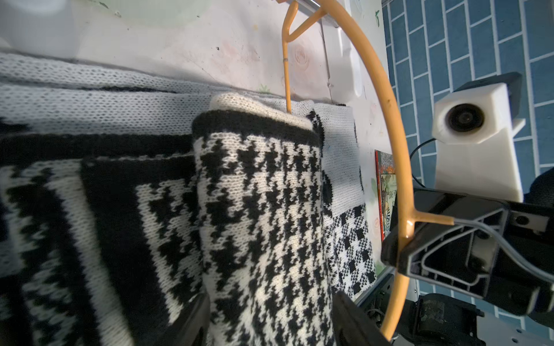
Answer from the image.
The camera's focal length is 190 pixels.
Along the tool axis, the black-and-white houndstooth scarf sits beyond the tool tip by 4.5 centimeters.
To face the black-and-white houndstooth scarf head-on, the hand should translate 8.0 centimeters left and 1.5 centimeters up.
